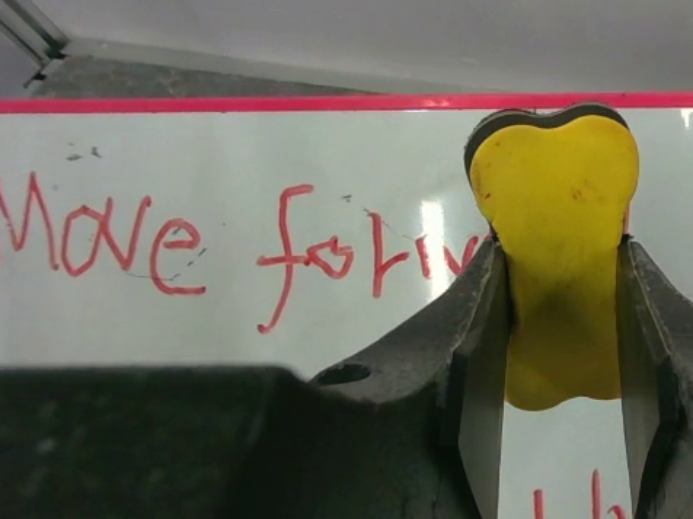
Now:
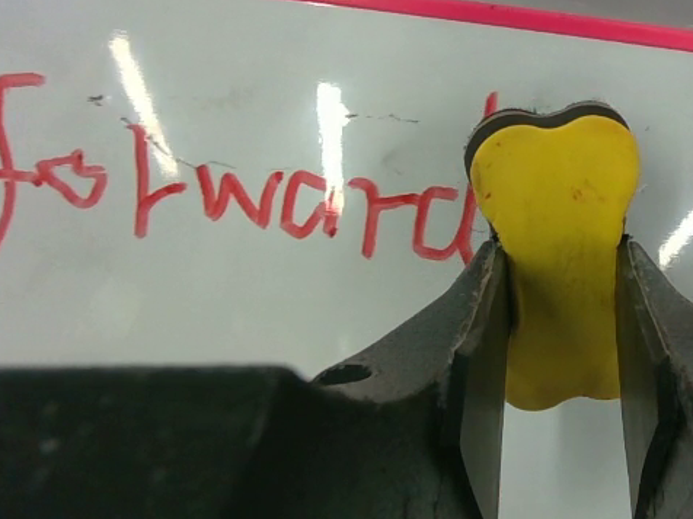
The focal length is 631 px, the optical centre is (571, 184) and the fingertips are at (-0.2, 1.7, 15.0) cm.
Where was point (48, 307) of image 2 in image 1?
[313, 358]
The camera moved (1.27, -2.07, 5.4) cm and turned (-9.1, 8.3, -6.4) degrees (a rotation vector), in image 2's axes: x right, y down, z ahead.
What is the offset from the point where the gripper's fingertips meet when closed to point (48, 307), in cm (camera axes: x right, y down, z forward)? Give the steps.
In image 1: (313, 358)
Lens distortion: small
With the camera's turn undone = (313, 358) rotated by (9.1, -8.3, 6.4) degrees = (195, 227)
Parallax in x = 195 - 48 = 147 px
Pixels from centre = 195 - 571 = -376 px
Depth = (focal length * move right - pixels from centre * move ahead) / parallax = (631 * 1.27 - (-376) * 5.4) / 147 = (801.37 - (-2030.4)) / 147 = 2831.77 / 147 = 19.3 cm
Right of the camera ~ -16.2 cm
Down from the camera ~ 3.8 cm
Offset = (right, down, depth) - fingertips = (-16.2, 3.8, 19.3) - (-0.2, 1.7, 15.0) = (-16.0, 2.1, 4.3) cm
Is that point where the fingertips would close? no
